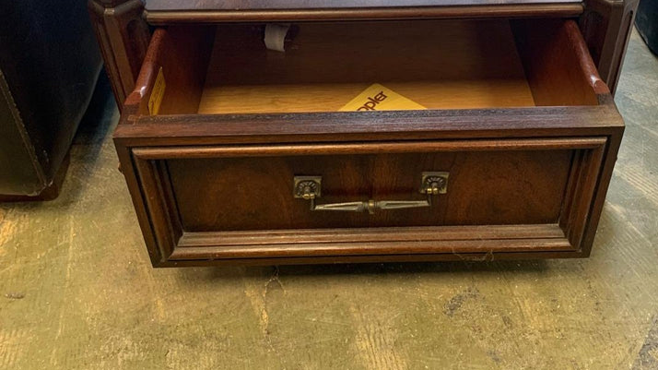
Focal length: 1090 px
depth to the drawer front panel at column 368, row 177: 100.7 cm
the drawer front panel at column 368, row 177 size along longest axis: 43.7 cm
